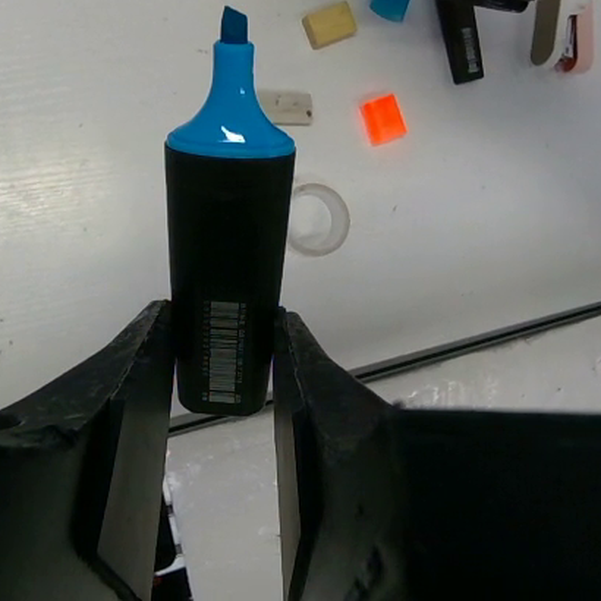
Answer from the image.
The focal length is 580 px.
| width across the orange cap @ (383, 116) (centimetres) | 3 |
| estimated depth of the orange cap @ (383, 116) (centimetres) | 41 |
